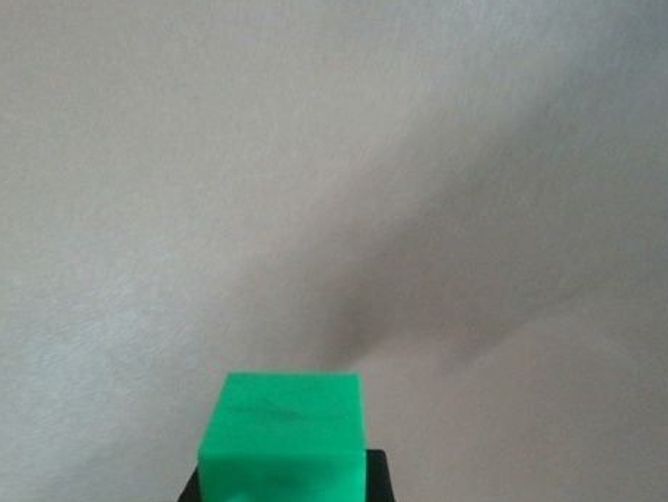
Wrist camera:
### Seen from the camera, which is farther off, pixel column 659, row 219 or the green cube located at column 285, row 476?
pixel column 659, row 219

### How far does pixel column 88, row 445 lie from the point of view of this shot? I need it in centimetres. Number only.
22.7

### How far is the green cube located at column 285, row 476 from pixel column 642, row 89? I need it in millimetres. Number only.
174

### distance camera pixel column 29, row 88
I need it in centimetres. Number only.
20.5

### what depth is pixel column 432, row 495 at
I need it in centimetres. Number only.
22.1

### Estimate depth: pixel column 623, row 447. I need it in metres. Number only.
0.215

